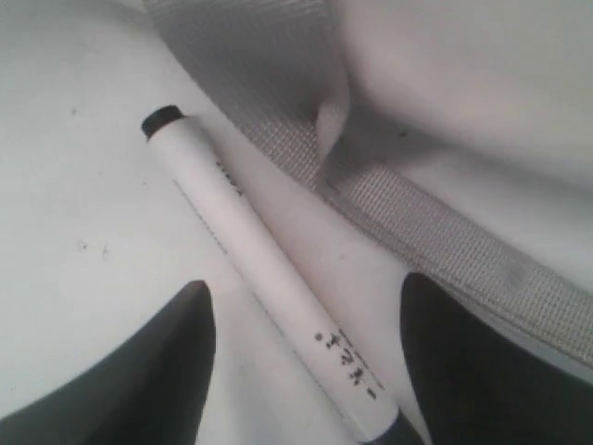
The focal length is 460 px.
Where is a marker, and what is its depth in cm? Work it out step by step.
Pixel: (369, 413)
Endpoints: (258, 298), (295, 272)
Size in pixels = sqrt((295 - 258)^2 + (298 - 272)^2) = 45 px
Real size ≈ 1.3 cm
Depth = focal length * real size / size in pixels = 460 * 1.3 / 45 = 13.3 cm
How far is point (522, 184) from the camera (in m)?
0.12
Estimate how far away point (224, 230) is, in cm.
12.8
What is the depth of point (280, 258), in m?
0.13
